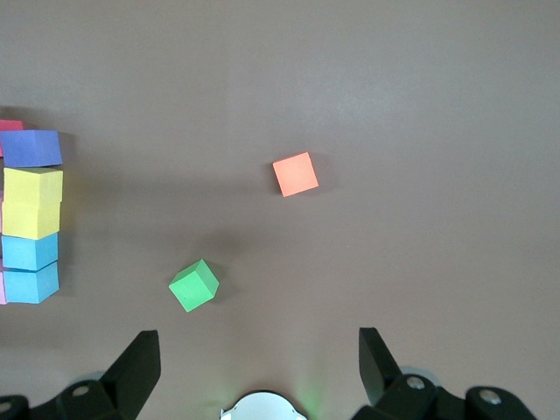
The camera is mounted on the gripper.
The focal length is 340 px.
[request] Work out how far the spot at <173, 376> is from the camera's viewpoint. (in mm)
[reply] 725 mm
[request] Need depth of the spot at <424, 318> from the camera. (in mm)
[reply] 691 mm
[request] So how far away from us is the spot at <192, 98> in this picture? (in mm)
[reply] 598 mm
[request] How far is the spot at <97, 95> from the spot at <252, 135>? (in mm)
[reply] 283 mm
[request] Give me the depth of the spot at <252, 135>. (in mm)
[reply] 611 mm
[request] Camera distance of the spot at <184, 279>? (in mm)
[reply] 610 mm
